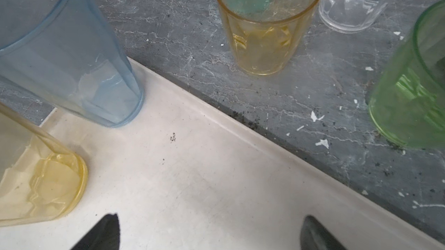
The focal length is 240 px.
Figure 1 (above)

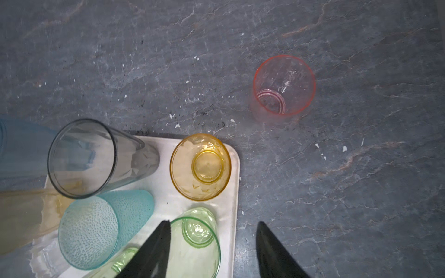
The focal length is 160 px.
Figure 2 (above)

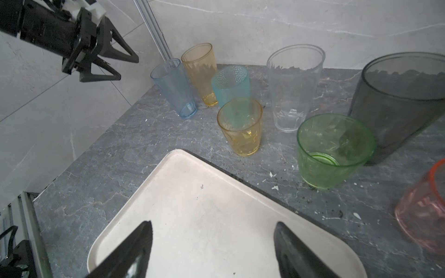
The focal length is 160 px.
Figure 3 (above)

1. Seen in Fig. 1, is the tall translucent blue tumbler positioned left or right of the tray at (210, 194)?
Left
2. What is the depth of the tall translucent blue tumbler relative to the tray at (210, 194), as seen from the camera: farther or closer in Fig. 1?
Closer
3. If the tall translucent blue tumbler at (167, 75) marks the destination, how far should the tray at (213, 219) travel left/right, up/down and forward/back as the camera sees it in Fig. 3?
Left by 10.8 cm, up by 27.3 cm, forward by 9.0 cm
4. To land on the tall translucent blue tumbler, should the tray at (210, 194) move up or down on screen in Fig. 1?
Up
